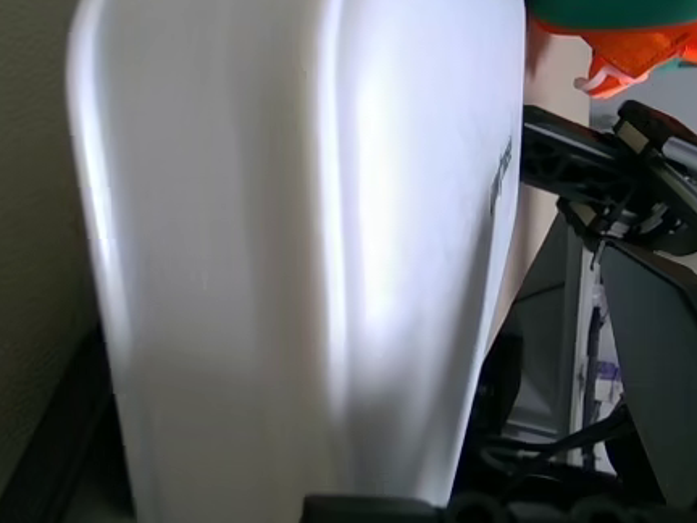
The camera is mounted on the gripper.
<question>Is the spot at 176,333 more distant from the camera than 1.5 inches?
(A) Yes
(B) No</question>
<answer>(A) Yes</answer>
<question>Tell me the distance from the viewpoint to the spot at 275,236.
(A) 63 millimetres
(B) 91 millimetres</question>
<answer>(A) 63 millimetres</answer>
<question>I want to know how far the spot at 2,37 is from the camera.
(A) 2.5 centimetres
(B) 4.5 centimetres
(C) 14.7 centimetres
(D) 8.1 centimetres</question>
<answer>(D) 8.1 centimetres</answer>
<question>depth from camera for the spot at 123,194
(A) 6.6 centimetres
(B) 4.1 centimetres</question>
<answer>(A) 6.6 centimetres</answer>
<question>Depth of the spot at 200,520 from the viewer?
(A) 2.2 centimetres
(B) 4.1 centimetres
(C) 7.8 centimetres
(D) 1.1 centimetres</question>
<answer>(C) 7.8 centimetres</answer>
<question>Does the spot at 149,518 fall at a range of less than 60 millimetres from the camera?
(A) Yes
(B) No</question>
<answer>(B) No</answer>
